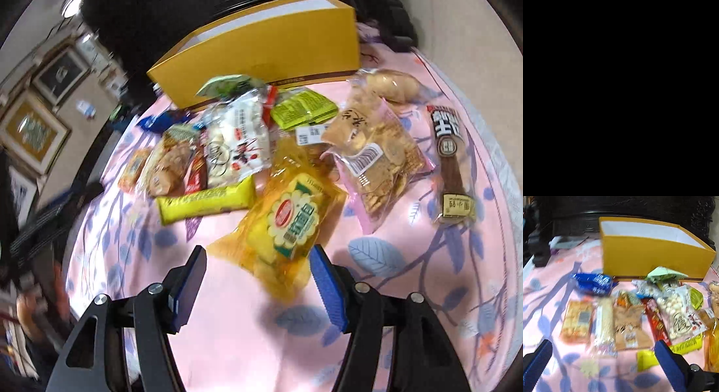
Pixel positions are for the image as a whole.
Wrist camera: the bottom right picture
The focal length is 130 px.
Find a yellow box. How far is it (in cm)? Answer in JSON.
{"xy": [656, 258], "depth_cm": 27.0}
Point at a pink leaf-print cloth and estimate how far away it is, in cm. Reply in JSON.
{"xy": [582, 381], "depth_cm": 17.2}
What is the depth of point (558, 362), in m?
0.191
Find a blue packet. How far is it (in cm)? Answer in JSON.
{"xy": [594, 283], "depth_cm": 23.9}
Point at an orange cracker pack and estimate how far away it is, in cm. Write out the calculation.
Pixel: (578, 321)
Edge pixels: (563, 320), (591, 324)
Apparent size = sqrt((591 - 563)^2 + (324 - 320)^2) = 28 px
True size: about 4.9 cm
Distance = focal length * true size / apparent size = 130 * 4.9 / 28 = 22.8 cm
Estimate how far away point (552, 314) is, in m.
0.258
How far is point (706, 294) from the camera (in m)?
0.297
